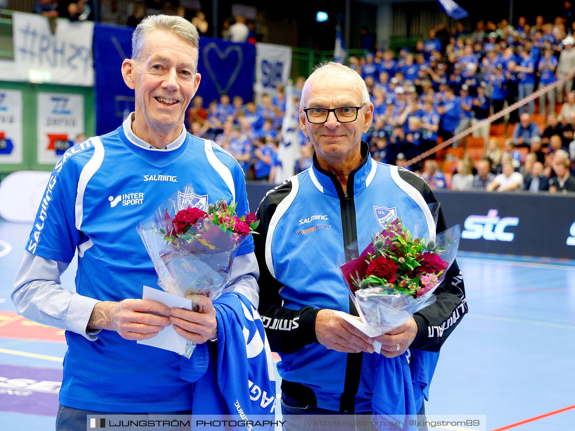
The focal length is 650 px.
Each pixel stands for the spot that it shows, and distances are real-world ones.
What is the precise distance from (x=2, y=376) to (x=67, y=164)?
3.32m

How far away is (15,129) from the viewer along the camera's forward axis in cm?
1730

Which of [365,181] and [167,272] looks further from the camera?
[365,181]

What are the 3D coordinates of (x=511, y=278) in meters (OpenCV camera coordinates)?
(3.06, 0.86, 8.89)

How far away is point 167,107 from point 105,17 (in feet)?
62.9

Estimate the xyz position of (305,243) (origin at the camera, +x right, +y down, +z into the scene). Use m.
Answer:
(0.06, 0.10, 2.27)

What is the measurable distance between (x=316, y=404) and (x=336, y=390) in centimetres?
10

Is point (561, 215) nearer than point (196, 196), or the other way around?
point (196, 196)

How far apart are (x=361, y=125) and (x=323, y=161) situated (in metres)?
0.19

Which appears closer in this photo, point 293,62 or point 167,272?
point 167,272

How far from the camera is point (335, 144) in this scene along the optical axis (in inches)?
90.4

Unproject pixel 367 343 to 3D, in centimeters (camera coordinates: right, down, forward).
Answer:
(25, 39, 199)

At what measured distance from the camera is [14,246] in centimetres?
1141

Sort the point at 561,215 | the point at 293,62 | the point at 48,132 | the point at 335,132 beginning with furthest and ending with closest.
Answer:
the point at 293,62
the point at 48,132
the point at 561,215
the point at 335,132

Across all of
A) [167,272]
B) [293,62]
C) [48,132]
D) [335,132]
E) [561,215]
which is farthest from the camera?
[293,62]

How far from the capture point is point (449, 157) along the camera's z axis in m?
15.4

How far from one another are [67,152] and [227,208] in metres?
0.56

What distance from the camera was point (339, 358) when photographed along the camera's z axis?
7.17ft

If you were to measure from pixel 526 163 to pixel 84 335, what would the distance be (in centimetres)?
1136

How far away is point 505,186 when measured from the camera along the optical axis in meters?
11.7

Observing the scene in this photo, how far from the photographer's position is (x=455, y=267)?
7.69 feet

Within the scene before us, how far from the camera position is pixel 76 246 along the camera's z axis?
6.48ft

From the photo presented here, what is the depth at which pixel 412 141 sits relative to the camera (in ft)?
50.9
